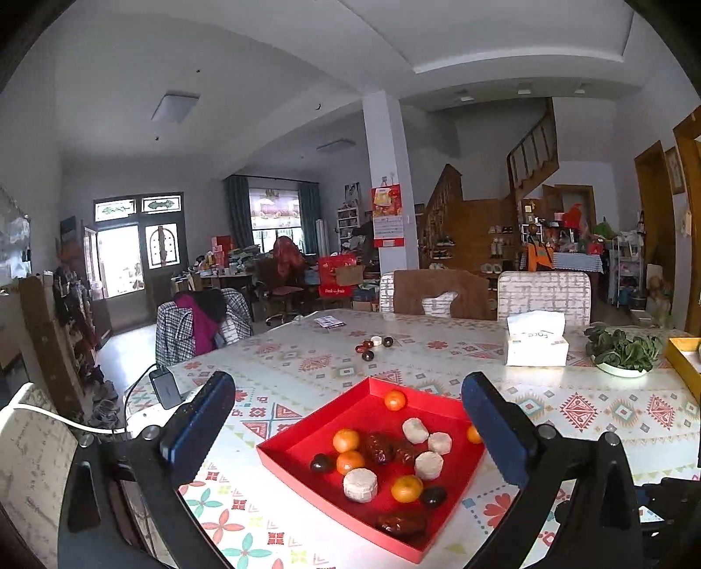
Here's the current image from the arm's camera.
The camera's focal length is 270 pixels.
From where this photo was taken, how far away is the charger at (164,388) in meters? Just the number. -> 0.363
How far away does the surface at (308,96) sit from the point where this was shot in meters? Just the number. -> 2.945
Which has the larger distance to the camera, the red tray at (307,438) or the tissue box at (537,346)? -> tissue box
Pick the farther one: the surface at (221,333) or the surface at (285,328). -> surface at (221,333)
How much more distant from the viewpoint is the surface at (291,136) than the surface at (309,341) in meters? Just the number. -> 2.981
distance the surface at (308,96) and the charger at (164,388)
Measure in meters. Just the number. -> 3.890
